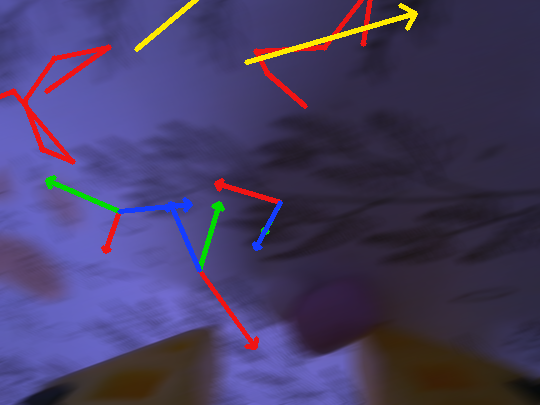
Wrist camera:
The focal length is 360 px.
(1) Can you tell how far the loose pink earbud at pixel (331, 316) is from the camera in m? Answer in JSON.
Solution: {"result_m": 0.081}
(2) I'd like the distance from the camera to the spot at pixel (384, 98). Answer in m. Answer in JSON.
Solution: {"result_m": 0.063}
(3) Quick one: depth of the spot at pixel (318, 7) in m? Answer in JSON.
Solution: {"result_m": 0.059}
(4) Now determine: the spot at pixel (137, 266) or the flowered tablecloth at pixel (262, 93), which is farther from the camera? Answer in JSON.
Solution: {"result": "spot at pixel (137, 266)"}
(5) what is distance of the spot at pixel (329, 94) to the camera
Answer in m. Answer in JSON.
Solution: {"result_m": 0.066}
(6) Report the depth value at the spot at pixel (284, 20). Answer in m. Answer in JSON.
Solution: {"result_m": 0.062}
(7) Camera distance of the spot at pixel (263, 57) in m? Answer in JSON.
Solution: {"result_m": 0.066}
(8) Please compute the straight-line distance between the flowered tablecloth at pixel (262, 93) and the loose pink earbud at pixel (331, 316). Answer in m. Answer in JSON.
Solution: {"result_m": 0.050}
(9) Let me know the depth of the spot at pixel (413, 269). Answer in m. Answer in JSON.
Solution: {"result_m": 0.079}
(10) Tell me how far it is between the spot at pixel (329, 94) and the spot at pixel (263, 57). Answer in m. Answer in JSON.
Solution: {"result_m": 0.014}
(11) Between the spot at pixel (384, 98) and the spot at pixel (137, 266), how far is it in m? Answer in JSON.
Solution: {"result_m": 0.084}
